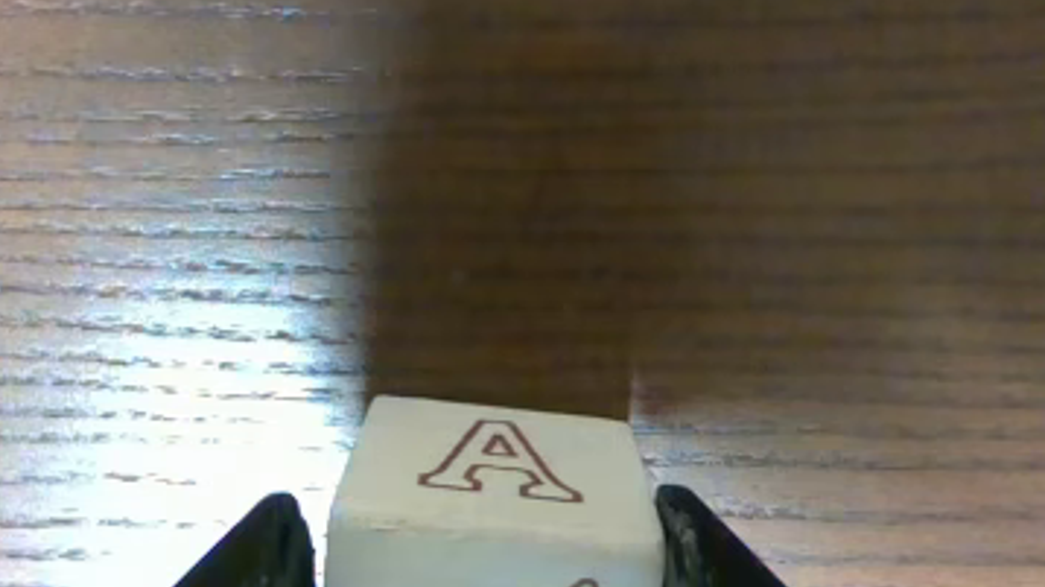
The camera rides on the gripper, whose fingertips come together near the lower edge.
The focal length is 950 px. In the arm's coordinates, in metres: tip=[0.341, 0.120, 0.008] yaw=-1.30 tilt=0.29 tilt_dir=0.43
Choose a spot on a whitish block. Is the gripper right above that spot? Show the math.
Whitish block: at (491, 530)
Where the gripper would land: (459, 571)
Gap right in the picture ≈ 0.004 m
Gap up in the picture ≈ 0.010 m
Picture right, in the arm's axes = (cos(yaw), sin(yaw)) = (cos(-1.30), sin(-1.30)) = (0.267, -0.964)
Picture up, in the arm's axes = (-sin(yaw), cos(yaw)) = (0.964, 0.267)
Move = gap right · picture right + gap up · picture up = 0.004 · (0.267, -0.964) + 0.010 · (0.964, 0.267) = (0.011, -0.001) m
Goal = tip + move = (0.341, 0.120) + (0.011, -0.001) = (0.352, 0.119) m
Distance to move = √(0.011² + (-0.001)²) = 0.011 m
Lined up (within 0.02 m)? 0.011 < 0.02, so yes
